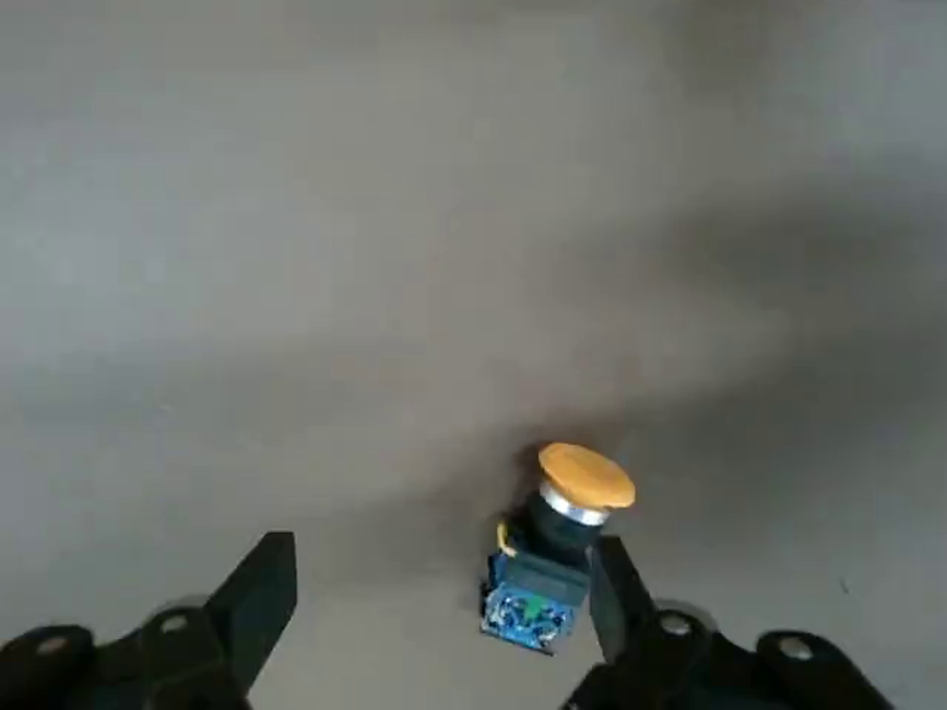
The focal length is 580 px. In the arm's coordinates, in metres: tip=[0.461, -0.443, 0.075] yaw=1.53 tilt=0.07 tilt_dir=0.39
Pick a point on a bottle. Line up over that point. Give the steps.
Bottle: pixel (555, 548)
Where the gripper would land: (453, 453)
Offset right in the image ≈ 0.038 m
Offset up in the image ≈ -0.027 m
Image right, in the arm's axes = (cos(yaw), sin(yaw)) = (cos(1.53), sin(1.53)) = (0.041, 0.999)
Image up, in the arm's axes = (-sin(yaw), cos(yaw)) = (-0.999, 0.041)
Move = offset right × image right + offset up × image up = 0.038 × (0.041, 0.999) + (-0.027) × (-0.999, 0.041) = (0.029, 0.037) m
Goal = tip + move = (0.461, -0.443) + (0.029, 0.037) = (0.490, -0.406) m
Distance to move = √(0.029² + 0.037²) = 0.047 m
Lined up to begin with (within 0.02 m)? 0.047 ≥ 0.02, so no
